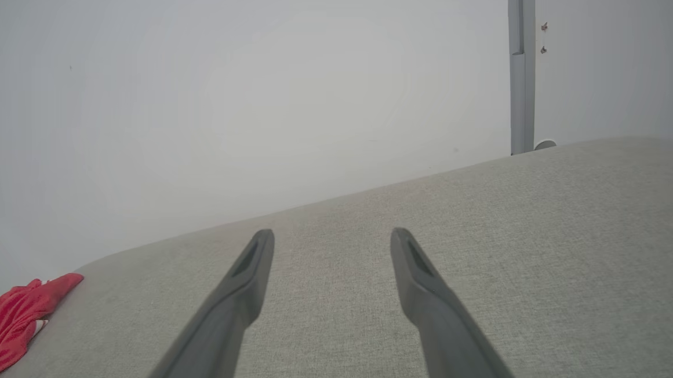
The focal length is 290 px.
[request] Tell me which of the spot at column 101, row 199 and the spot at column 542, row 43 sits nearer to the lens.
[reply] the spot at column 542, row 43
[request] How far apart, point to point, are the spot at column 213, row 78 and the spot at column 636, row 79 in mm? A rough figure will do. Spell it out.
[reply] eight hundred twelve millimetres
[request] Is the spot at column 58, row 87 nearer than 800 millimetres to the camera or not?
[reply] yep
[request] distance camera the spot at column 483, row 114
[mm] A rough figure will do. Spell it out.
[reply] five hundred forty-three millimetres
